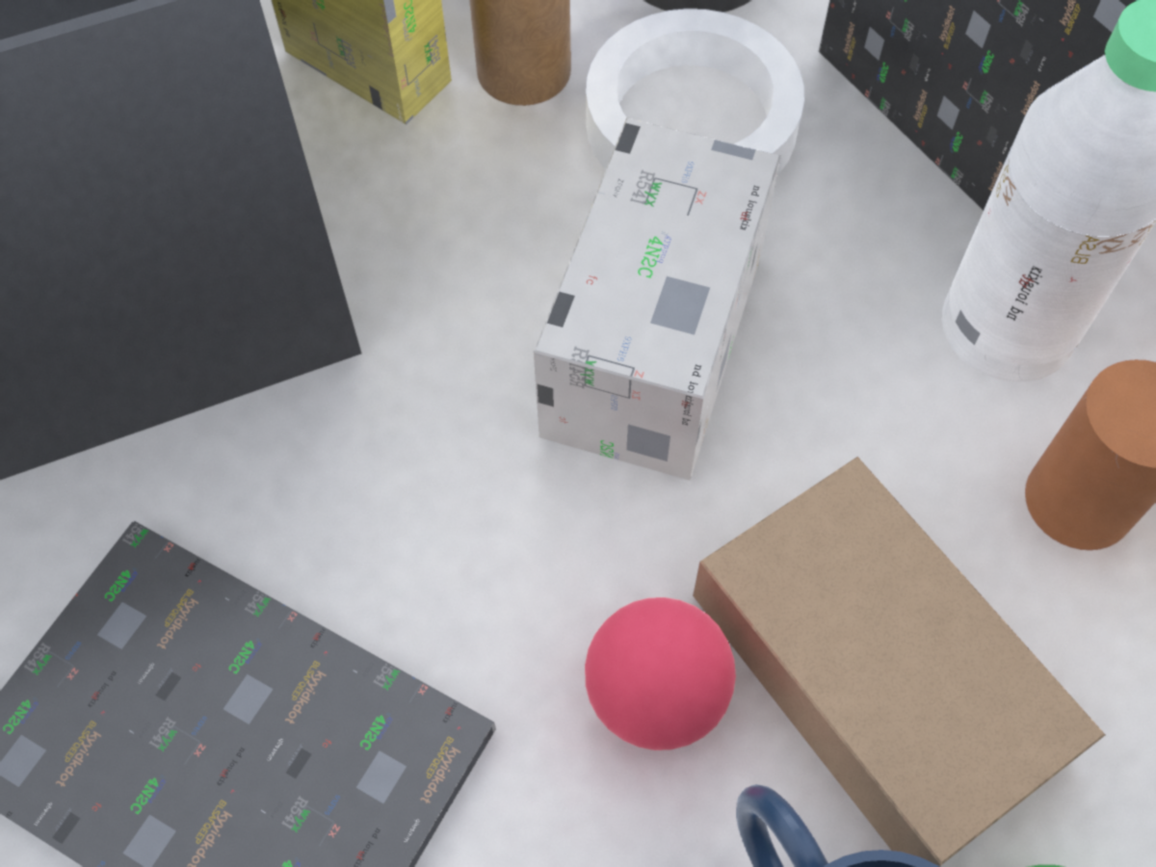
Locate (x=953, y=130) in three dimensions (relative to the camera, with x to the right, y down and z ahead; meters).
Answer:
(0.176, -0.142, 0.617)

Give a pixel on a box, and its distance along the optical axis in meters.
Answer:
(891, 665), 0.485 meters

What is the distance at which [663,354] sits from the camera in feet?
1.668

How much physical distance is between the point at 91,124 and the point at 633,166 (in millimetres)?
222

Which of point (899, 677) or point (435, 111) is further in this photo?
point (435, 111)

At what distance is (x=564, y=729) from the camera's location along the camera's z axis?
0.514m

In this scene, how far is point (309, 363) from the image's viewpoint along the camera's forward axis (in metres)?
0.584

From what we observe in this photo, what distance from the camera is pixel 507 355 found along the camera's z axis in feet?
1.947

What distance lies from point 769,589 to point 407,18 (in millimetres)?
311

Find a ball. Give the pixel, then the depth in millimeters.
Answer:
[660, 673], 467 millimeters

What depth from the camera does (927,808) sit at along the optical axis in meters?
0.461

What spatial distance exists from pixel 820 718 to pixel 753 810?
67 mm

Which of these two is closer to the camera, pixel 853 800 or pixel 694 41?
pixel 853 800

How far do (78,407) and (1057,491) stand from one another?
401 mm

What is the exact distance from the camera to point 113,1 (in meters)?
0.693

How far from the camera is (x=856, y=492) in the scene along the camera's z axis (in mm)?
518

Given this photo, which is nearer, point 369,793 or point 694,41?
point 369,793

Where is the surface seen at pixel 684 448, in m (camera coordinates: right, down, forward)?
(0.044, 0.006, 0.539)

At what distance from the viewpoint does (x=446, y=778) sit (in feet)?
1.619
